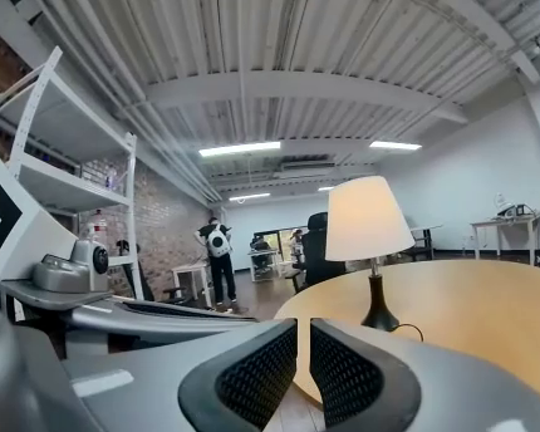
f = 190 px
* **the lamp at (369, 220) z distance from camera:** 0.34 m
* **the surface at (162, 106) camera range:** 1.98 m
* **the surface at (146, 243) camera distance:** 2.45 m
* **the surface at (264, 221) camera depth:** 5.28 m
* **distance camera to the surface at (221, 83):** 1.98 m
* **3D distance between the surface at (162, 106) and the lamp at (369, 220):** 2.57 m
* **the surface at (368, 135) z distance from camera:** 3.73 m
